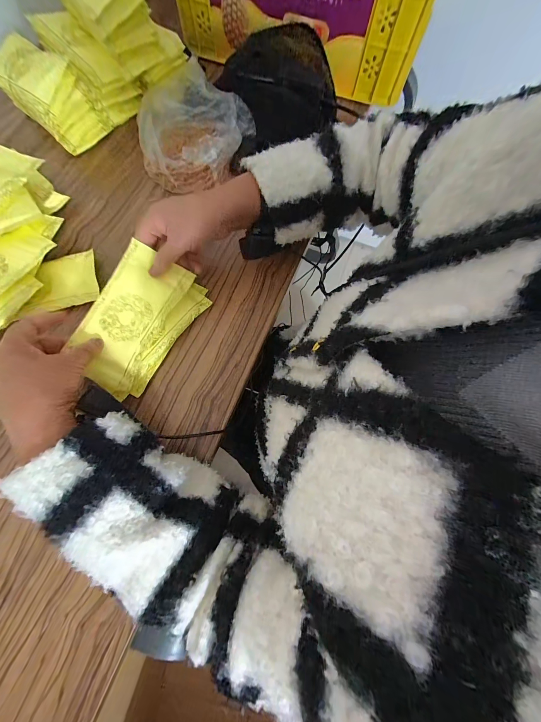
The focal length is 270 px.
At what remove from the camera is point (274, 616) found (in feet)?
0.616

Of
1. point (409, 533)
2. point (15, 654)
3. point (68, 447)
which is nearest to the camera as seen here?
point (409, 533)

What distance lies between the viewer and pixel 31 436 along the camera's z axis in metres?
0.212

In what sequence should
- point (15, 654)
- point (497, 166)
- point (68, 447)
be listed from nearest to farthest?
point (497, 166)
point (68, 447)
point (15, 654)

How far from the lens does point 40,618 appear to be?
27.3 cm

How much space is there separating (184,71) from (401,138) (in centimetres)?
38.6

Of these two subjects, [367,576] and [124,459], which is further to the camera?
[124,459]

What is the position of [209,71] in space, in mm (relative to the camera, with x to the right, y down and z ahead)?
(-129, -607, 545)

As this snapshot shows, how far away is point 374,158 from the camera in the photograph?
0.987 ft

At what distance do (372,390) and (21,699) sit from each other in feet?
1.419

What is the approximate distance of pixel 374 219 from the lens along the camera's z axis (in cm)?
33.8

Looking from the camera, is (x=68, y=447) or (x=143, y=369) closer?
(x=68, y=447)

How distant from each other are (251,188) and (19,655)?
52.9 centimetres

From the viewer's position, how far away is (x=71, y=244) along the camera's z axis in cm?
41.1

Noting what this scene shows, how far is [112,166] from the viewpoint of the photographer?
454 mm

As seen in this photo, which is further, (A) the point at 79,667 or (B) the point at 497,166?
(A) the point at 79,667

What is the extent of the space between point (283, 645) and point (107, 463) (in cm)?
17.8

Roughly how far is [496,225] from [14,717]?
569mm

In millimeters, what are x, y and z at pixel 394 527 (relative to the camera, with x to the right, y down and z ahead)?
(57, 76, 124)

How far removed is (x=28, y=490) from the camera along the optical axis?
199 millimetres

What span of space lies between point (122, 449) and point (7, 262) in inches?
12.57

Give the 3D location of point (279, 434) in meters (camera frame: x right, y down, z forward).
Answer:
(0.007, 0.062, 0.225)

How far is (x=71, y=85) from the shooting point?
38.4cm
